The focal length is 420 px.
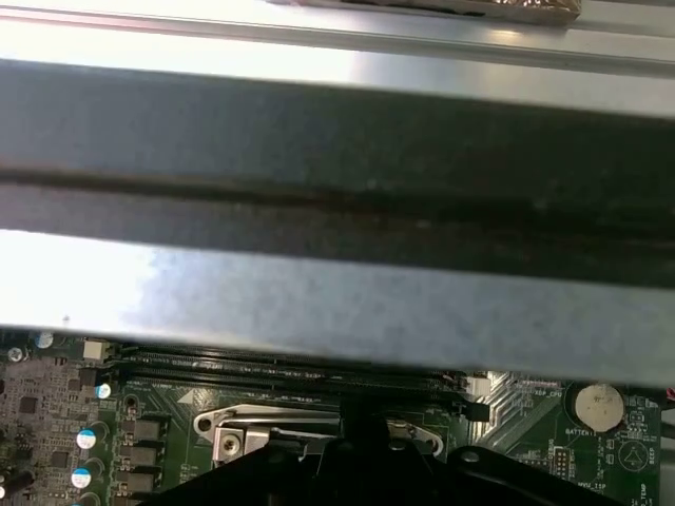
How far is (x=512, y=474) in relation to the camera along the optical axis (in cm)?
10.0

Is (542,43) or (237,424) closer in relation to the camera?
(237,424)

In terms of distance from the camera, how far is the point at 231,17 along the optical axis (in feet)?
0.693

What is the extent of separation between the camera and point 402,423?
17.0 cm

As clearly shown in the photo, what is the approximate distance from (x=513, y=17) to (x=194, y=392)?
0.766 feet

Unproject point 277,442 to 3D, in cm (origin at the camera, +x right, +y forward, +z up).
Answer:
(-2.3, 16.7, -7.4)

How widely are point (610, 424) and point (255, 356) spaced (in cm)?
14.7

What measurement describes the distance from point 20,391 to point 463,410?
0.184 metres

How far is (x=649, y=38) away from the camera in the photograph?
0.212 meters

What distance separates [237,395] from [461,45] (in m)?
0.199

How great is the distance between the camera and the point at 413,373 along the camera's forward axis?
0.564 feet

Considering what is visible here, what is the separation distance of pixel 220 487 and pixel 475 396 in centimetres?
11.2

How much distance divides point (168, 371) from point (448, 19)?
8.46 inches

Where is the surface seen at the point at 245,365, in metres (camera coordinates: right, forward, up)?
(-0.036, 0.169, -0.043)

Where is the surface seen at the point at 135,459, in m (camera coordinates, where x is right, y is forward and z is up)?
(-0.080, 0.165, -0.080)

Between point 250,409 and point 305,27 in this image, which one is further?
point 305,27

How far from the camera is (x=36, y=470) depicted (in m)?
0.170

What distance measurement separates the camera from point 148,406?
172 mm

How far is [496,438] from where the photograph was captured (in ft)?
0.566

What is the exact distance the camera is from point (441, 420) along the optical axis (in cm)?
17.3

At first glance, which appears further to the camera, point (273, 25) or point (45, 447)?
point (273, 25)
